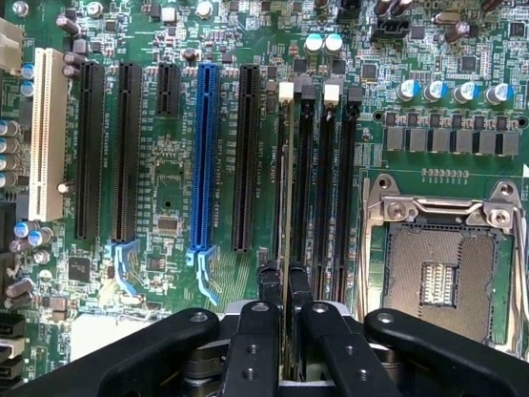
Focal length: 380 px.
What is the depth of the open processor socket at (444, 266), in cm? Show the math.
Real span ~ 7.5 cm
Edges: (359, 262), (526, 271)
Span in pixels = sqrt((526 - 359)**2 + (271 - 262)**2) = 167 px
Distance from the camera = focal length * real span / span in pixels = 380 * 7.5 / 167 = 17.1 cm
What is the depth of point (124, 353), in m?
0.084
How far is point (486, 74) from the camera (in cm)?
17.6
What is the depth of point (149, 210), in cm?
19.4
